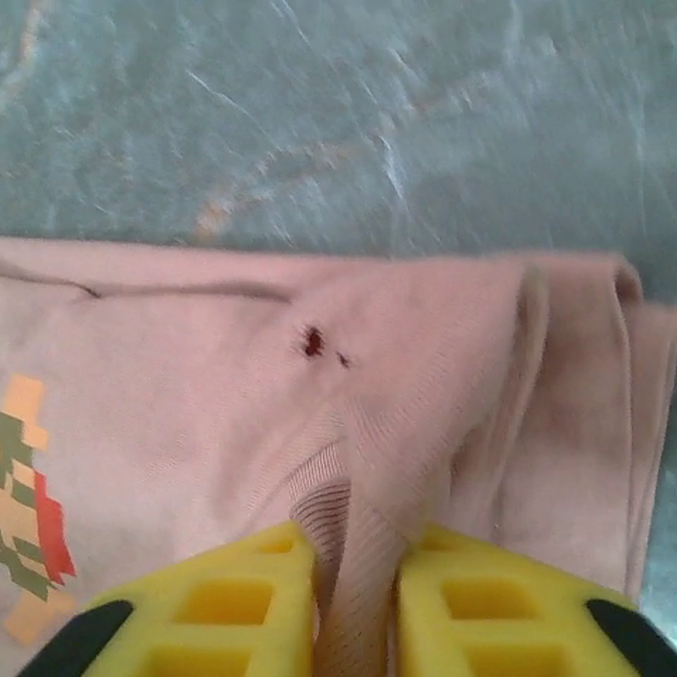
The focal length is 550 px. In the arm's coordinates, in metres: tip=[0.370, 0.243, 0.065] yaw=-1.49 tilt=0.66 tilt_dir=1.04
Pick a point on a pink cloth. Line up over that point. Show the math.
Pink cloth: pixel (119, 408)
Where the gripper would land: (460, 465)
Offset right in the picture ~ -0.096 m
Offset up in the picture ~ 0.008 m
Picture right, in the arm's axes = (cos(yaw), sin(yaw)) = (cos(-1.49), sin(-1.49)) = (0.081, -0.997)
Picture up, in the arm's axes = (-sin(yaw), cos(yaw)) = (0.997, 0.081)
Move = offset right * picture right + offset up * picture up = -0.096 * (0.081, -0.997) + 0.008 * (0.997, 0.081) = (0.000, 0.096) m
Target = tip + move = (0.370, 0.243) + (0.000, 0.096) = (0.370, 0.339) m
Length of the move = sqrt(0.000**2 + 0.096**2) = 0.096 m
Already lined up (within 0.02 m)? 0.096 >= 0.02, so no
